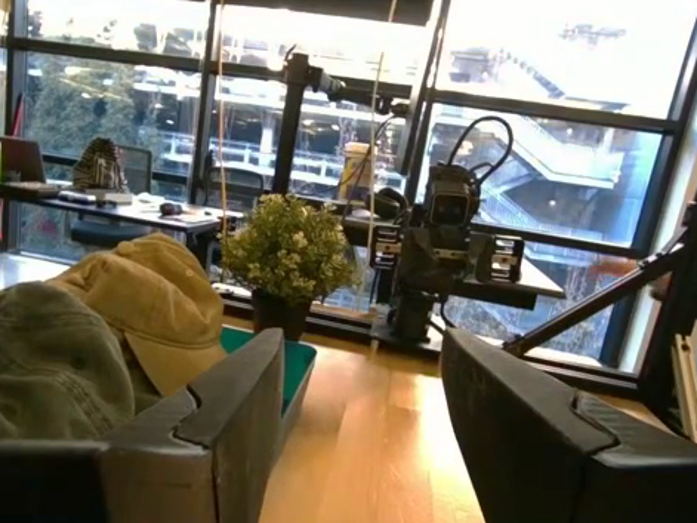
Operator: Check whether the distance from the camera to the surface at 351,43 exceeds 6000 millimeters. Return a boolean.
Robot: false
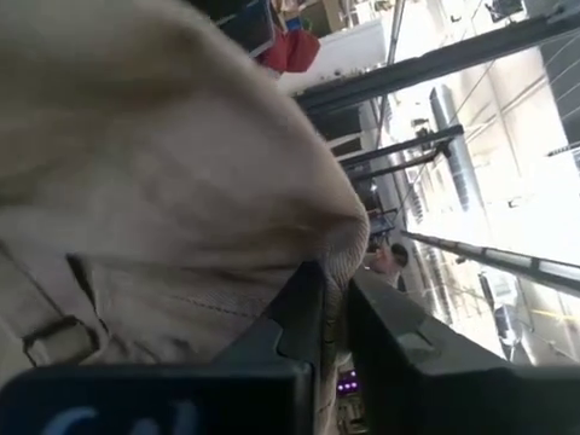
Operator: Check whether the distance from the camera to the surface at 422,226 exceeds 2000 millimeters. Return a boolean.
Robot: true
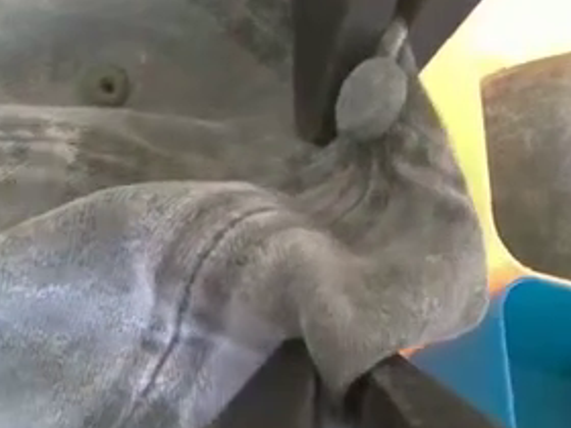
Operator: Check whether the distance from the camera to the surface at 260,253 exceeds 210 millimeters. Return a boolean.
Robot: false
